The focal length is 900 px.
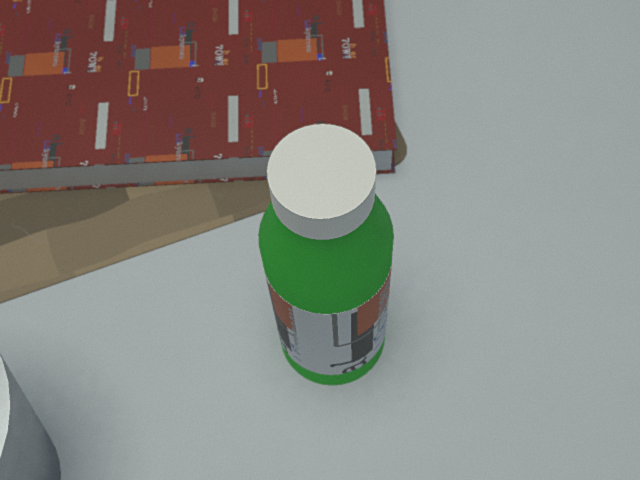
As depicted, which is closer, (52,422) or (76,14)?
(52,422)

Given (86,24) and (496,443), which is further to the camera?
(86,24)

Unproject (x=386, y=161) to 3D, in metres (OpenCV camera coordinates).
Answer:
(0.029, -0.034, 0.394)

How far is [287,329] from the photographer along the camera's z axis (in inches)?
12.58

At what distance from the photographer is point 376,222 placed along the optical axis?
0.268 meters

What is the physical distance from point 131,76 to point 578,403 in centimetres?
23.6

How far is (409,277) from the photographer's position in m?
0.381

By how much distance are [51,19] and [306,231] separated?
0.753 feet

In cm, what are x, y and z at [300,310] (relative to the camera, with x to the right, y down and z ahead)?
(-0.6, 2.3, 29.1)

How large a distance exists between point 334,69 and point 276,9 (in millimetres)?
43

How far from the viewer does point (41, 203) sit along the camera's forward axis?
40.1cm

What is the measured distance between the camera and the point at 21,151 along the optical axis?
1.274ft

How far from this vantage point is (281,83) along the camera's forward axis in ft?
1.308

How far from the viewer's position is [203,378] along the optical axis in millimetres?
365

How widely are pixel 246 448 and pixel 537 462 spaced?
11.2cm

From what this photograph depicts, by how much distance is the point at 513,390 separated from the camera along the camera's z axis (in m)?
0.358

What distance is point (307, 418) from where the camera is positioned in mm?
356

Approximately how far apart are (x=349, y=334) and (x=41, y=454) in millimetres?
114

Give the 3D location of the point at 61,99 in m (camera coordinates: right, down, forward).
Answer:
(-0.114, -0.062, 0.399)

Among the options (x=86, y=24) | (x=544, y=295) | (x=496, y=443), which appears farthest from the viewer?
(x=86, y=24)

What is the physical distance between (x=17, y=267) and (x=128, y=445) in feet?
0.309

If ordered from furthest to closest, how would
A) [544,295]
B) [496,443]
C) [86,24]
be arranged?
[86,24]
[544,295]
[496,443]
